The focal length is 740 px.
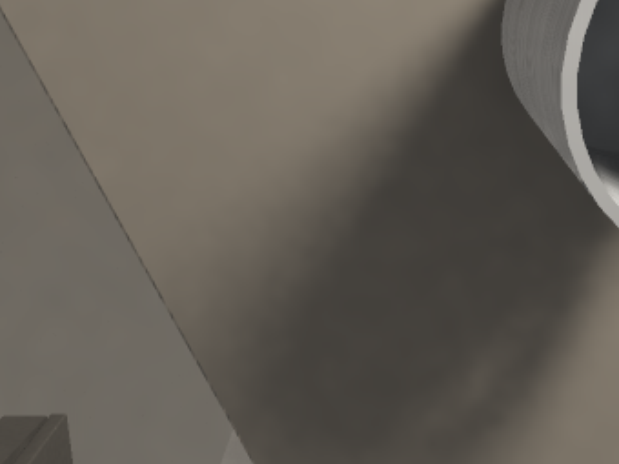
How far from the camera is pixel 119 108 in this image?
24.8cm

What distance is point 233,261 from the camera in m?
0.263

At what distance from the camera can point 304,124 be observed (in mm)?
242

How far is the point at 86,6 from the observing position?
0.237 metres

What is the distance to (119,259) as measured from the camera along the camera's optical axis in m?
0.931

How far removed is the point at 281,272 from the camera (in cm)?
26.3

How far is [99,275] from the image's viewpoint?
879 mm

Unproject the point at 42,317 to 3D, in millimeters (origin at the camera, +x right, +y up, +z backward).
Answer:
(-256, -81, -763)

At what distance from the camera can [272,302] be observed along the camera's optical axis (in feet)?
0.878

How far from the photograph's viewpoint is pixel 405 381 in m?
0.273

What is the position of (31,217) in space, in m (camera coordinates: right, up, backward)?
(-0.284, 0.017, -0.802)
